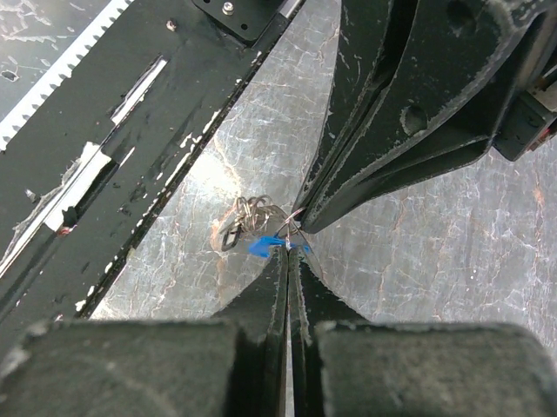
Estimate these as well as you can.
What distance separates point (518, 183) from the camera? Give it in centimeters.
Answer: 40.8
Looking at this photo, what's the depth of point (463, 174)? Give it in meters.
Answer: 0.392
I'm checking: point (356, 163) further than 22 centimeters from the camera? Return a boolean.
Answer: False
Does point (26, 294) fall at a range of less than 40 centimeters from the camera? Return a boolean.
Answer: True
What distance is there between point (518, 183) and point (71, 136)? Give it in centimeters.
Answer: 44.5
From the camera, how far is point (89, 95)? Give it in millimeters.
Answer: 309
